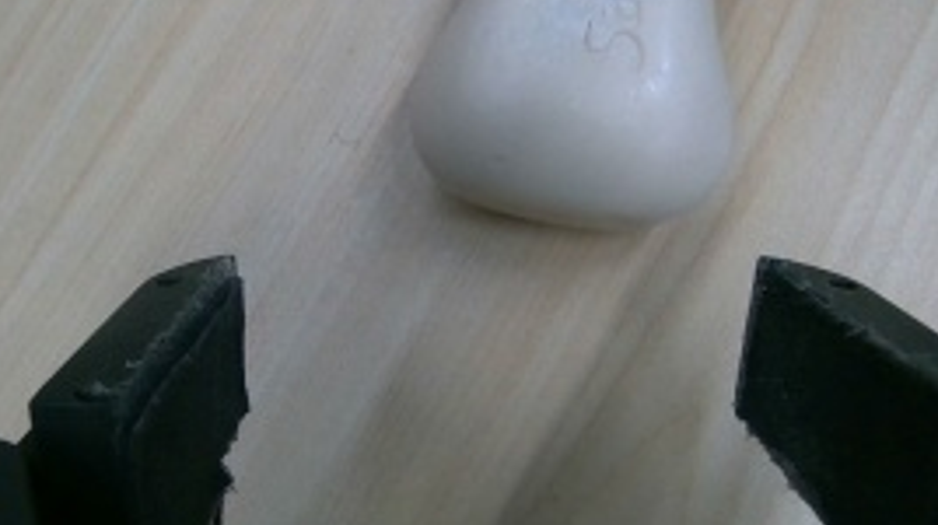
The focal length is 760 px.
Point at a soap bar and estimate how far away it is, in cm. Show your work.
Position in the image: (568, 92)
Edges: (451, 11), (716, 38)
Size in the image = sqrt((716 - 451)^2 + (38 - 11)^2) = 266 px
True size ≈ 4.2 cm
Depth = focal length * true size / size in the image = 760 * 4.2 / 266 = 12.0 cm
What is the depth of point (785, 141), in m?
0.139
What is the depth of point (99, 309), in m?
0.147
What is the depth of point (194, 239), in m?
0.148
